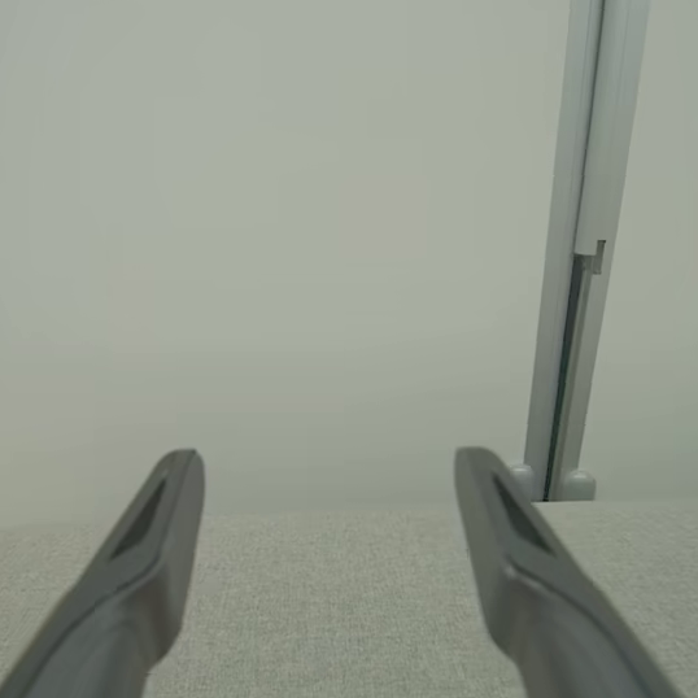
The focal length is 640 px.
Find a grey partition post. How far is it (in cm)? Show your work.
Position in the image: (583, 122)
Edges: (552, 206), (618, 214)
Apparent size = √((618 − 552)² + (214 − 206)²) = 66 px
Actual size ≈ 6.6 cm
Distance from the camera = focal length × actual size ÷ apparent size = 640 × 6.6 ÷ 66 = 64.0 cm
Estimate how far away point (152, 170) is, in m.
0.634
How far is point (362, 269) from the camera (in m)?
0.675
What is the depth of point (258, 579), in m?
0.368
